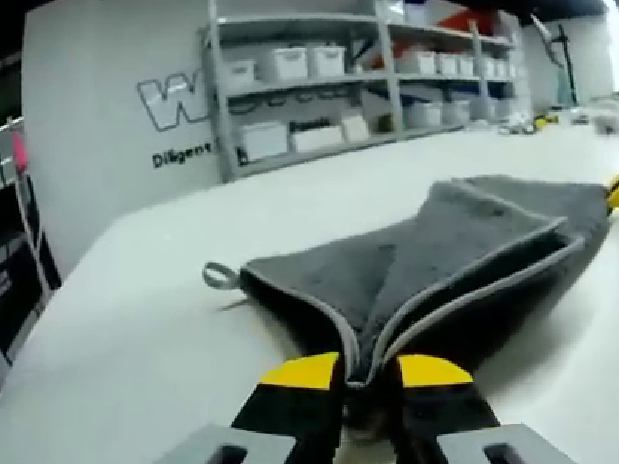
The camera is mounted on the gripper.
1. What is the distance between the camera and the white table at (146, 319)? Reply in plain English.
The z-distance from the camera to the white table at (146, 319) is 0.25 metres.
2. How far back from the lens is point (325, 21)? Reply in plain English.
Seen from the camera, point (325, 21) lies at a depth of 2.23 metres.
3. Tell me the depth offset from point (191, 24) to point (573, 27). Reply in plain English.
How much farther point (573, 27) is than point (191, 24) from the camera: 1.00 metres.
